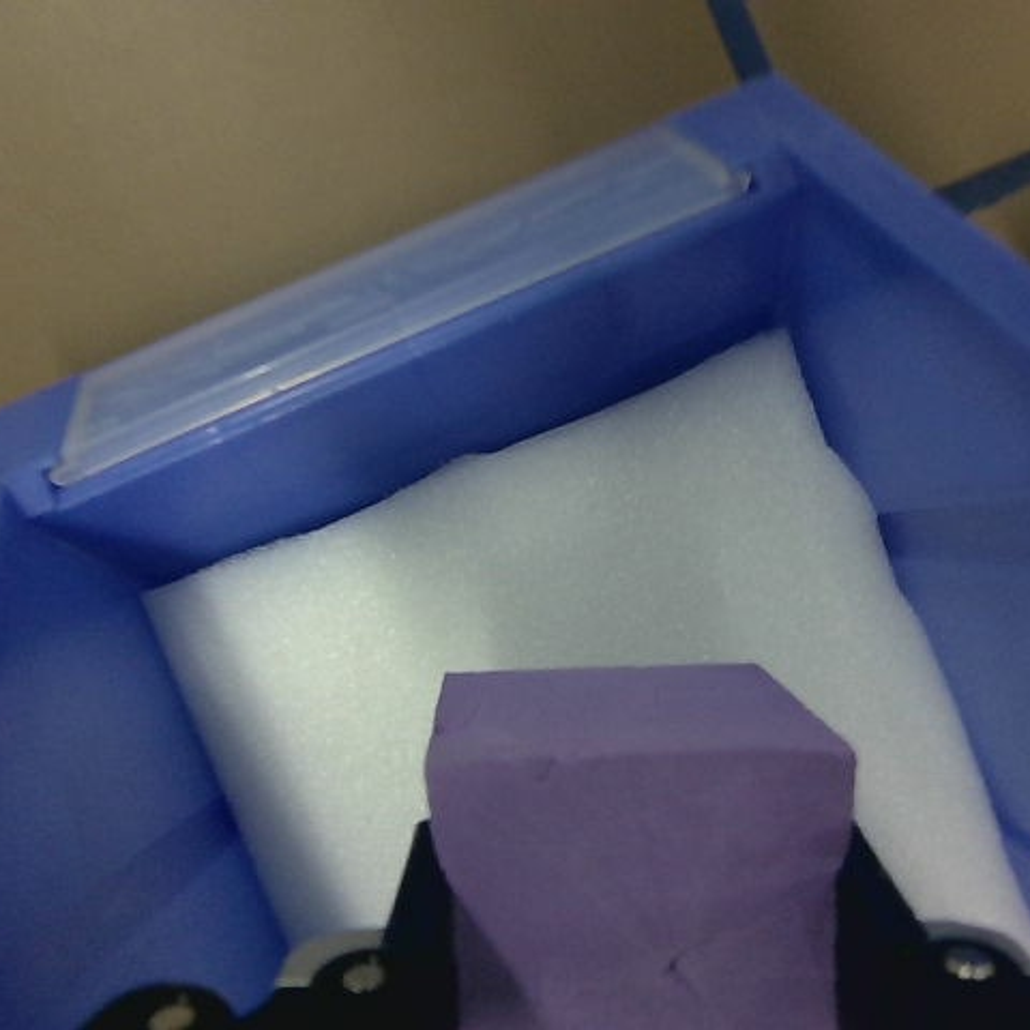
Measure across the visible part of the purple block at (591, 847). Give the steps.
Actual size ≈ 5.6 cm
Edge pixels: (436, 847), (846, 847)
Apparent size = 846 - 436 = 410 px
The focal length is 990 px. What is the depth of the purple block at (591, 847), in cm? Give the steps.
Depth = focal length * actual size / apparent size = 990 * 5.6 / 410 = 13.5 cm
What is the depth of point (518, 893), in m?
0.14
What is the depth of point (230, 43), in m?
0.27
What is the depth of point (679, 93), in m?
0.27
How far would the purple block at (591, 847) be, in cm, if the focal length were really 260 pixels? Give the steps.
Depth = focal length * actual size / apparent size = 260 * 5.6 / 410 = 3.6 cm
